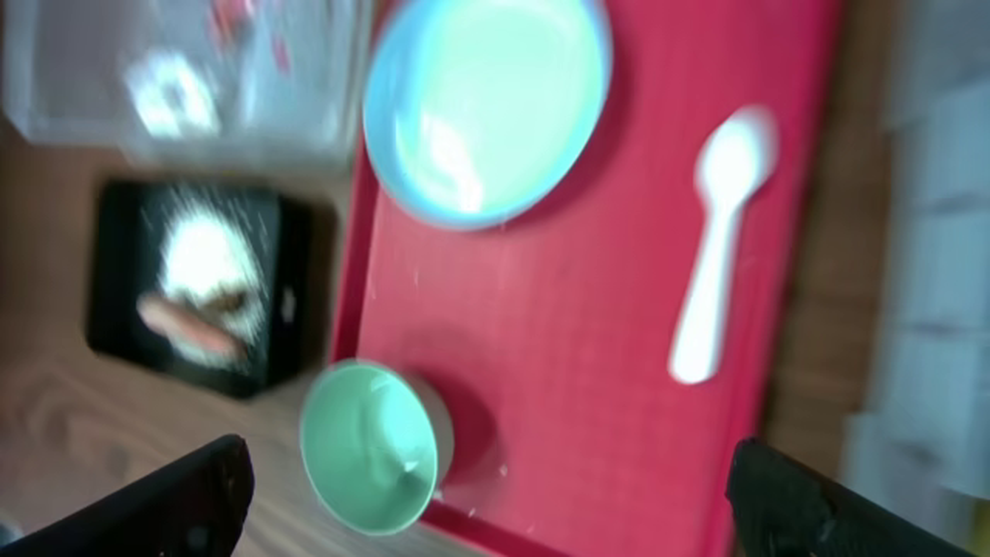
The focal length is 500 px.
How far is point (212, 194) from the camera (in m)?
0.49
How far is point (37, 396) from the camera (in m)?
0.64
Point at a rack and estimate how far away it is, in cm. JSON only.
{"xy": [928, 232], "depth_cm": 21.6}
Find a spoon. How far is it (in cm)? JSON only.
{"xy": [715, 246], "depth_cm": 29.1}
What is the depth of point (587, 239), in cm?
33.3
